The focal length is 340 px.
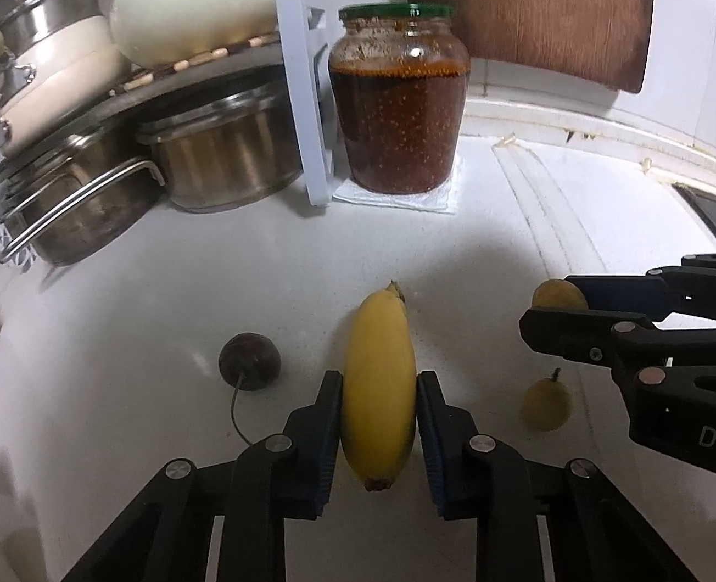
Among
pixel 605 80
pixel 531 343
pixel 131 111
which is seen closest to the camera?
pixel 531 343

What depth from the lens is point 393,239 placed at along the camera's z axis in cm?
21.9

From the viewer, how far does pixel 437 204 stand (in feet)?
0.775

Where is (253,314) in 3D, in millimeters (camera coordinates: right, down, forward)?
(-60, 13, 186)

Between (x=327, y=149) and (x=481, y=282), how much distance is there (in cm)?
13.5

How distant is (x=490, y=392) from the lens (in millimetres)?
140

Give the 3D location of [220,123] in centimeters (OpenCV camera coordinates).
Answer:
(-9.9, -11.8, 20.4)

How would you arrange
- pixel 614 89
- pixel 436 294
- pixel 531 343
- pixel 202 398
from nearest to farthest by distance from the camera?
pixel 531 343, pixel 202 398, pixel 436 294, pixel 614 89

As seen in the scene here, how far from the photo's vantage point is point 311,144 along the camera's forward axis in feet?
0.620

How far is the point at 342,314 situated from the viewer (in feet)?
0.590

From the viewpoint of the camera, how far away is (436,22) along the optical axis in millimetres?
163

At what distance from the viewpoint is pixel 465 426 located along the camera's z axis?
0.275 feet

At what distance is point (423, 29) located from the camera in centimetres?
16.5

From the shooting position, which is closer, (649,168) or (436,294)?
(436,294)

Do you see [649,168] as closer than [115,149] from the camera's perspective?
No

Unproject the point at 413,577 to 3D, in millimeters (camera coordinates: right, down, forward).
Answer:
(19, 106, 90)

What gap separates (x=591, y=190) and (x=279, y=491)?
1.096ft

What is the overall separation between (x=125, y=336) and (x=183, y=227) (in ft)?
0.368

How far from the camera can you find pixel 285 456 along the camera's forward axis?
0.239ft

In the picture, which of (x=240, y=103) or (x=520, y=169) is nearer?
(x=240, y=103)

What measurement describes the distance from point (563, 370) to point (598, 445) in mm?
43

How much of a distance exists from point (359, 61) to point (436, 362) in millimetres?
184

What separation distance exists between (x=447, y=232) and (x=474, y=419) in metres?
0.130
